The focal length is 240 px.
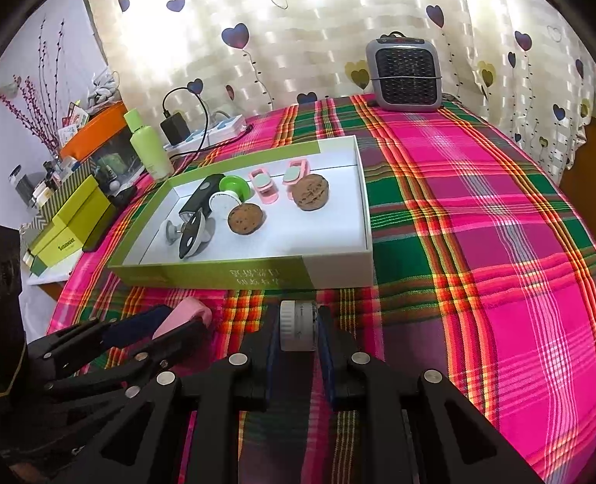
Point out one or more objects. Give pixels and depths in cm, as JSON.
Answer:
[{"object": "white roll", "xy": [298, 325], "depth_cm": 10.6}, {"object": "green box", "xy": [220, 275], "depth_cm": 15.3}]

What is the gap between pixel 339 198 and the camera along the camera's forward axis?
0.671 ft

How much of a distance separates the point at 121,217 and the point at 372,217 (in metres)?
0.411

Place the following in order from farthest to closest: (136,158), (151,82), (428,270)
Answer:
(136,158)
(151,82)
(428,270)

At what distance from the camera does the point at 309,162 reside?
23.7 cm

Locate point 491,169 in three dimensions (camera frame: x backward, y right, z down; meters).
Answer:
(-0.184, 0.207, -0.081)

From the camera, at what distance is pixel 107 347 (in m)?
0.111

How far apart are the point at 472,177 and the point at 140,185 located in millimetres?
571

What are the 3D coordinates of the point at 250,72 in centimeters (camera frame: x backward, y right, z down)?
(-43.6, -10.7, -39.0)

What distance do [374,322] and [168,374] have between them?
108mm

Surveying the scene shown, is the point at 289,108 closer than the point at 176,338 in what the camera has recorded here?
No

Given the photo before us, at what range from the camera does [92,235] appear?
33.2cm

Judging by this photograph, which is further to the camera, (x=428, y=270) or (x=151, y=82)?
(x=151, y=82)

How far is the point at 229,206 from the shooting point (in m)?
0.210

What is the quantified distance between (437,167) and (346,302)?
0.173 m

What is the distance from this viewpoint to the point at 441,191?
0.594 feet

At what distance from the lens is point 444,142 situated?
235 mm

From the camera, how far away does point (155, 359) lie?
0.094 metres
